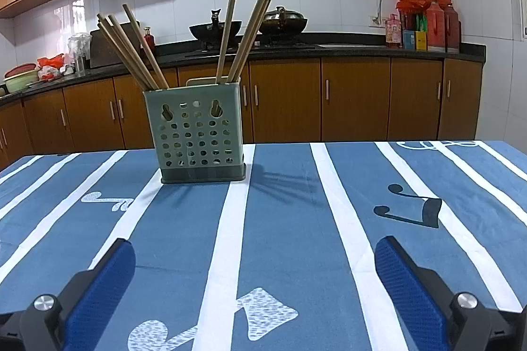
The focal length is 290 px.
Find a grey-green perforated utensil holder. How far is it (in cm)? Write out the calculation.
Pixel: (195, 122)
Edge pixels: (152, 134), (241, 127)
Span in the image = sqrt((241 - 152)^2 + (134 - 127)^2) = 89 px
Physical span ≈ 13.0 cm
Depth = focal length * physical span / span in the image = 290 * 13.0 / 89 = 42.4 cm
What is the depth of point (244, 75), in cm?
148.8
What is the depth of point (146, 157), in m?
0.532
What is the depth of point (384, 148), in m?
0.524
